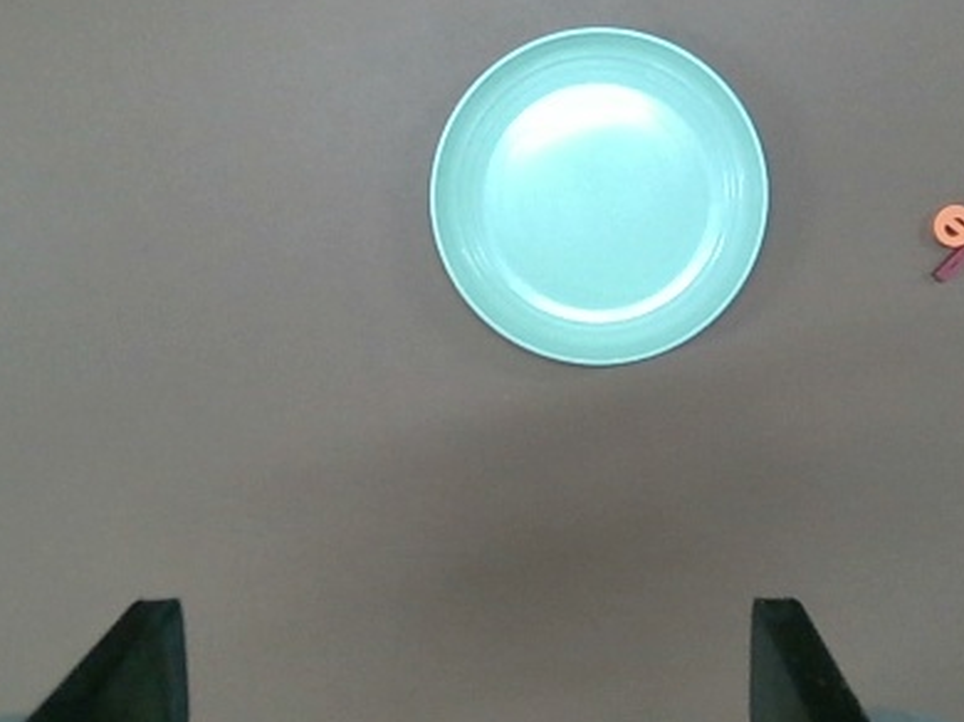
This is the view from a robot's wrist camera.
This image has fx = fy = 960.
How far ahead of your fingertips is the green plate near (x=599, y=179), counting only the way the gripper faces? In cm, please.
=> 42.6 centimetres
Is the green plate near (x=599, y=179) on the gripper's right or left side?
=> right
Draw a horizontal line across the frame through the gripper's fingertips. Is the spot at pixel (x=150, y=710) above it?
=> no
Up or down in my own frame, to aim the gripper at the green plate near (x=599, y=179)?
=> up
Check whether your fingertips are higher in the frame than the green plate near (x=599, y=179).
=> no
